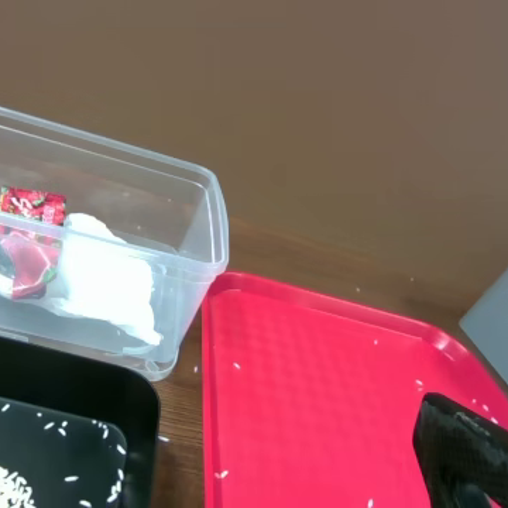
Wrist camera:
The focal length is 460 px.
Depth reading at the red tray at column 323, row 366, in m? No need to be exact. 0.40
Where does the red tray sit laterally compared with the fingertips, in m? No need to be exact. right by 0.11
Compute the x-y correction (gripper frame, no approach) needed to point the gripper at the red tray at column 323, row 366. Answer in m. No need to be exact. right by 0.11; down by 0.19
